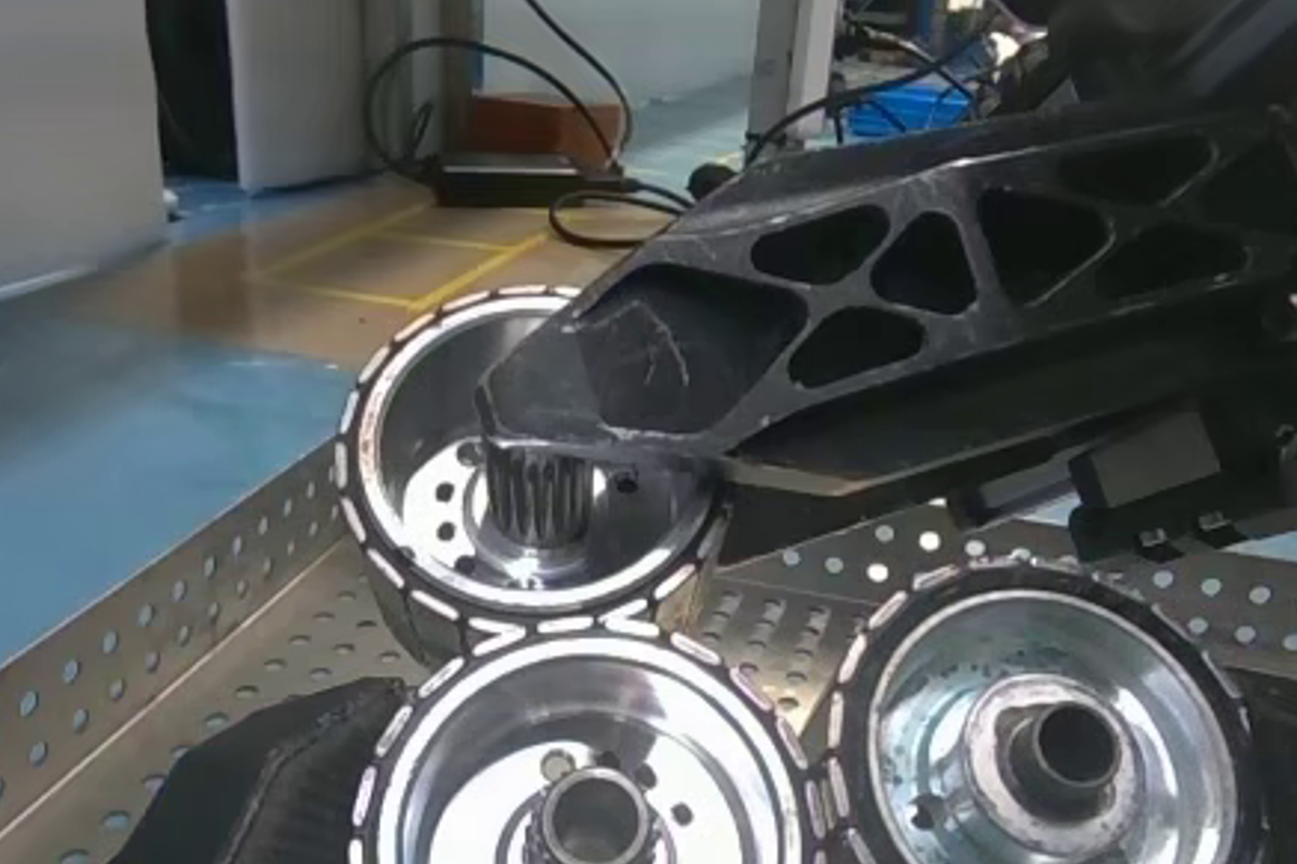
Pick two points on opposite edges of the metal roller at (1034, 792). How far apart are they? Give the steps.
Physical size ≈ 3.2 cm
Endpoints: (829, 792), (1256, 792)
Size in the image = 1256 - 829 = 427 px
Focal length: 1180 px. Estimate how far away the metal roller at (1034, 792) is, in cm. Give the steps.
Distance = focal length · physical size / size in the image = 1180 · 3.2 / 427 = 8.8 cm
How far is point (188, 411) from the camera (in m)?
0.48
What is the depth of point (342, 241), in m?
0.75
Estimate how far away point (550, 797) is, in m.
0.08
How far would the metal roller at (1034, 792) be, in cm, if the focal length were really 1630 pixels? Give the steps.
Distance = focal length · physical size / size in the image = 1630 · 3.2 / 427 = 12.2 cm
